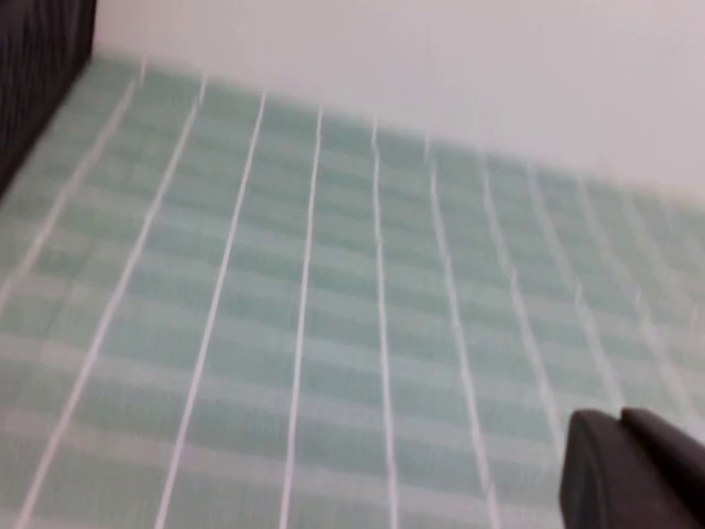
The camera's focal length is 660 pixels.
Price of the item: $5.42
Q: Which is the more distant of point (40,431) and point (367,118)? Answer in a sentence.
A: That's point (367,118).
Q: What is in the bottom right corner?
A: A dark, rounded object, likely a gripper finger
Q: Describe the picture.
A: A blurry view of a pale green surface with a grid of white lines, a plain pale area behind it, and dark objects at the left edge and bottom right corner.
Q: Depth order question: does the checked cloth located at (332,277) come after point (468,209) going away from the camera? Reply YES or NO.
A: NO
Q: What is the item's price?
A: The item's price is $5.42.
Q: Could you estimate how much farther point (589,47) is from the camera than point (171,147)? Tell me briefly.
A: Looks like 8.2 centimetres.
Q: How far is point (636,254) from me, looking through this camera? Tell me briefly.
A: Estimated at 52.3 centimetres.
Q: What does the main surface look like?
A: It is a pale green surface crossed by white grid lines.
